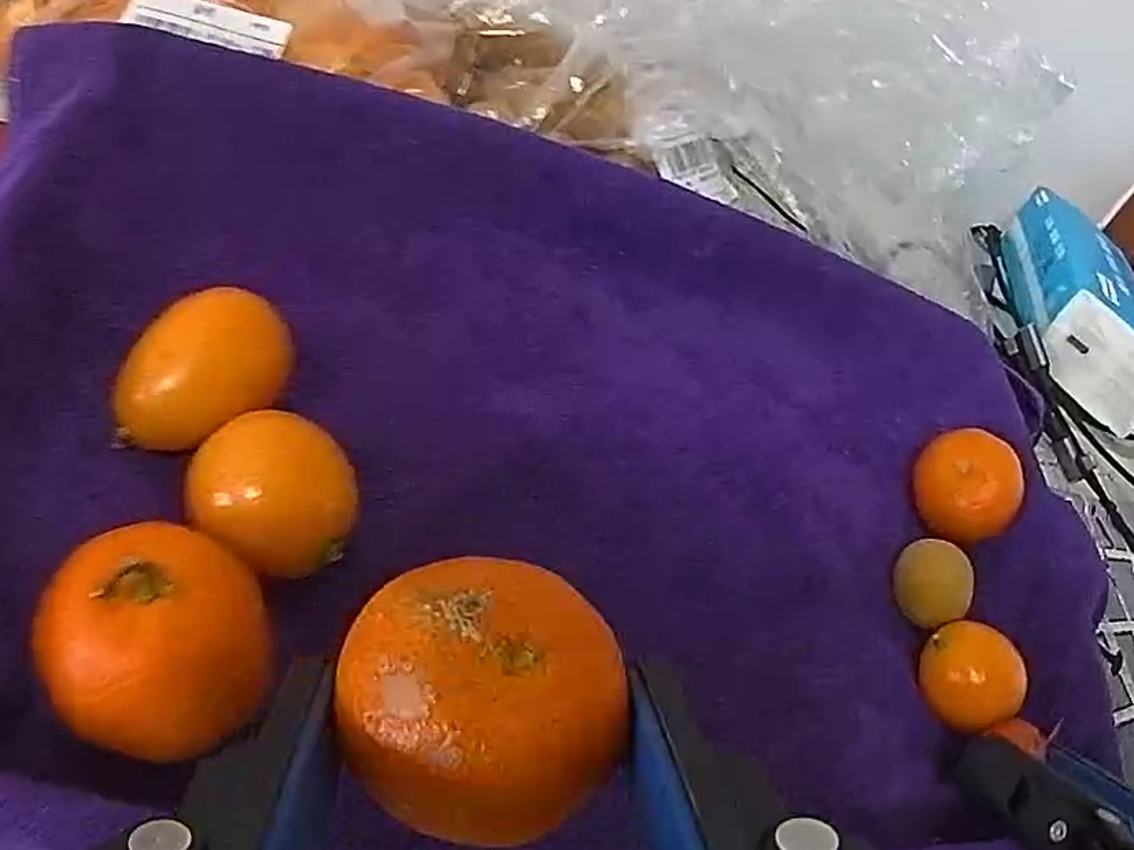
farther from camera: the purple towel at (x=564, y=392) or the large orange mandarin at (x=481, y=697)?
the purple towel
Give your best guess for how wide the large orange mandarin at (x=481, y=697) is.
4 centimeters
